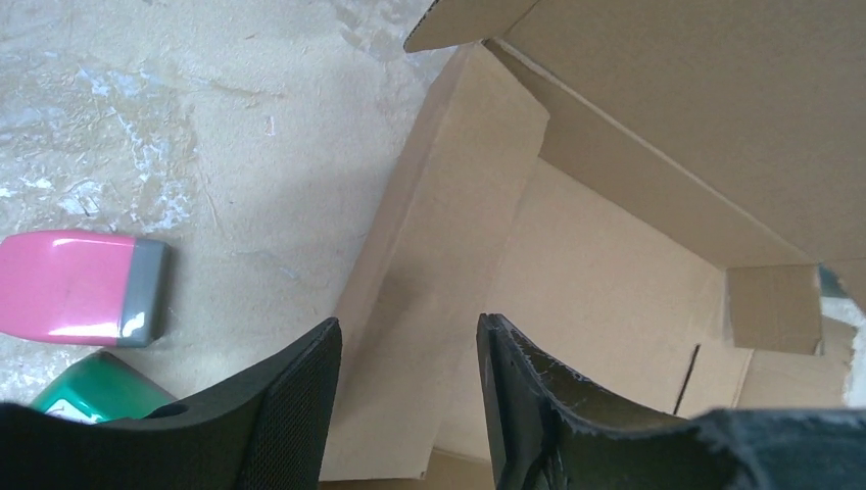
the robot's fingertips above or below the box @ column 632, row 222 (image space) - Below
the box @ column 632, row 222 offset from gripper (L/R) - Right 13.8 cm
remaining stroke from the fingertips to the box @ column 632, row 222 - 12.9 cm
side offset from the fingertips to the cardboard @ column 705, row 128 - Right 12.6 cm
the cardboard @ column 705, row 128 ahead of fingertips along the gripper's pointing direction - 8.8 cm
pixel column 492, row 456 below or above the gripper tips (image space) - Below
